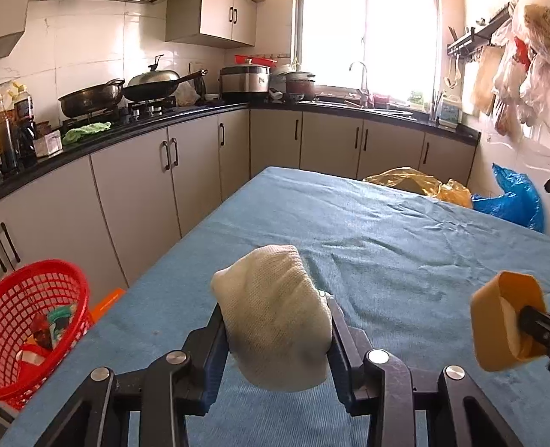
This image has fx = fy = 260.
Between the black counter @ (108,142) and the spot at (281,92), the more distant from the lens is the spot at (281,92).
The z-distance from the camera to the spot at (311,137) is 155.6 cm.
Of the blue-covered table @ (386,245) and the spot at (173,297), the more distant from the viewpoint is the blue-covered table @ (386,245).
